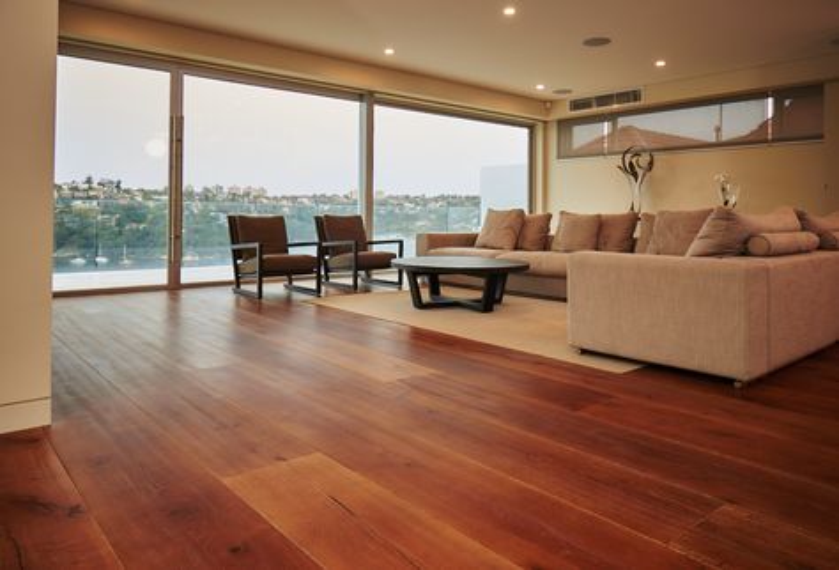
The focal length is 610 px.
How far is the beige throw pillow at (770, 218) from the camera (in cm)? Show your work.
Endpoints: (743, 221), (798, 218)
True size ~ 31.2 cm
Size in the image = sqrt((798 - 743)**2 + (221 - 218)**2) = 55 px
Distance = focal length * true size / size in the image = 610 * 31.2 / 55 = 346.0 cm
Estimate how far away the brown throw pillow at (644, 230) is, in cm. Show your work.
Endpoints: (648, 212), (641, 253)
True size ~ 38.4 cm
Size in the image = sqrt((648 - 641)**2 + (253 - 212)**2) = 42 px
Distance = focal length * true size / size in the image = 610 * 38.4 / 42 = 557.7 cm
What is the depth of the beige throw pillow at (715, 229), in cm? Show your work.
Endpoints: (686, 255), (749, 225)
True size ~ 36.3 cm
Size in the image = sqrt((749 - 686)**2 + (255 - 225)**2) = 70 px
Distance = focal length * true size / size in the image = 610 * 36.3 / 70 = 316.3 cm
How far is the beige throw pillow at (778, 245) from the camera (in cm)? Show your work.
Endpoints: (746, 246), (819, 243)
True size ~ 39.3 cm
Size in the image = sqrt((819 - 746)**2 + (246 - 243)**2) = 73 px
Distance = focal length * true size / size in the image = 610 * 39.3 / 73 = 328.4 cm
